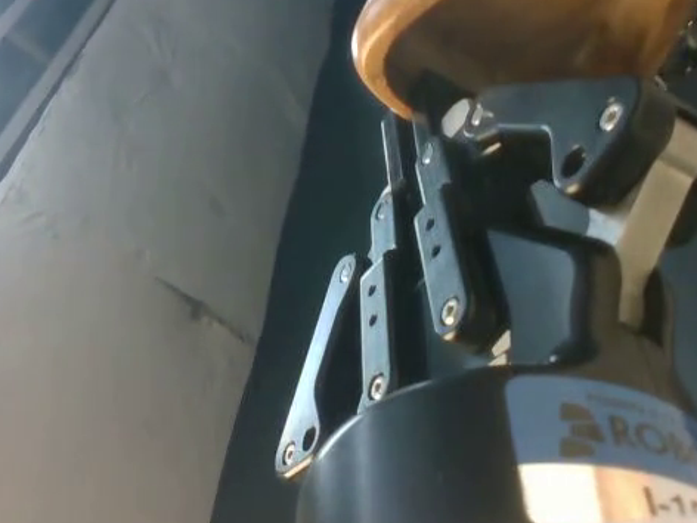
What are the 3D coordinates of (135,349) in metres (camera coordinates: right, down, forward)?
(-0.506, 0.209, 2.123)

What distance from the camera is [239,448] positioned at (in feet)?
7.314

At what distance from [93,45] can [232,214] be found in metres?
0.600

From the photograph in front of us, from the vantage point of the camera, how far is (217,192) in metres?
2.565

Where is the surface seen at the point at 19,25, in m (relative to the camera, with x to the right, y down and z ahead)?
(-0.859, -0.616, 2.327)

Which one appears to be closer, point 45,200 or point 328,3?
point 45,200

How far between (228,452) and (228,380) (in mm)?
184

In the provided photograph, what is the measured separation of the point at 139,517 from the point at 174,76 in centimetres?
129.5

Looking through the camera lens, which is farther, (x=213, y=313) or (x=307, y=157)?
(x=307, y=157)

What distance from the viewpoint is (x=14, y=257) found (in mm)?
1978

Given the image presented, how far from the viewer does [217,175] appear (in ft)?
8.511

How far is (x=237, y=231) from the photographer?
8.397 feet

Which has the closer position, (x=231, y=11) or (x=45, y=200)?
(x=45, y=200)

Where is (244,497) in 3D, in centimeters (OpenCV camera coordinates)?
(-24.3, 54.9, 210.5)

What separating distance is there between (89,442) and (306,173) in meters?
1.201

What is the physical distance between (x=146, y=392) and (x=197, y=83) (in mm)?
1032

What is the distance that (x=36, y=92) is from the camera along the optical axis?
2.249 meters

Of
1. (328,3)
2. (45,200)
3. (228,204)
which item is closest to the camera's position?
(45,200)

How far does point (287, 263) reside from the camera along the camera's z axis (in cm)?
259.8

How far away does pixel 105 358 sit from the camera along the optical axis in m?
2.048

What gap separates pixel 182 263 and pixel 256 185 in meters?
0.460

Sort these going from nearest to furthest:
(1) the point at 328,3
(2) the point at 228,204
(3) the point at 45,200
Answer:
(3) the point at 45,200 → (2) the point at 228,204 → (1) the point at 328,3

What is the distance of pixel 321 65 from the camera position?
3.242m
